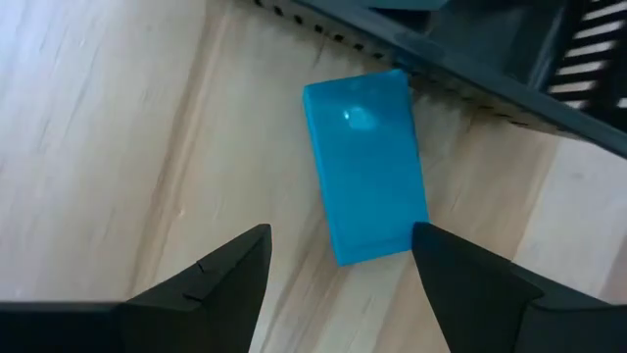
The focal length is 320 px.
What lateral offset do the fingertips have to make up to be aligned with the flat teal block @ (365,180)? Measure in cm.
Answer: right by 0.6
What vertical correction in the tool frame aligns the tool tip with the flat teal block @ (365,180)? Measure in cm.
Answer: up by 1.9
